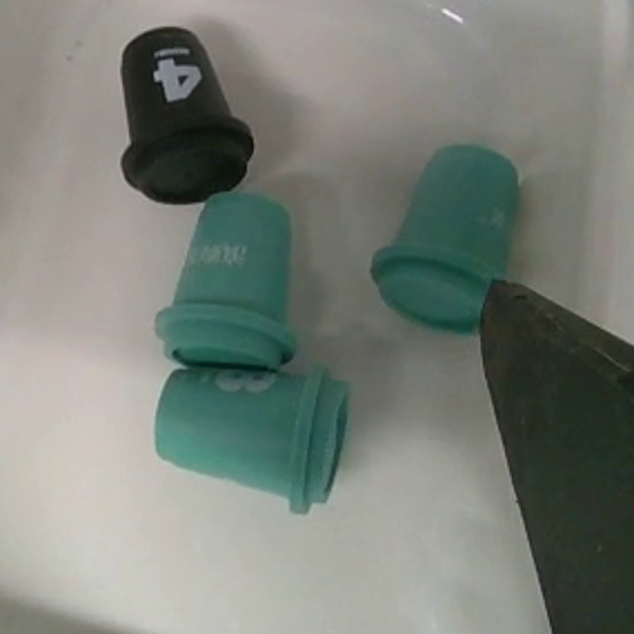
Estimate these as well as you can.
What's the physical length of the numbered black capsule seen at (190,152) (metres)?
0.050
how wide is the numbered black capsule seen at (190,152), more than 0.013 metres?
yep
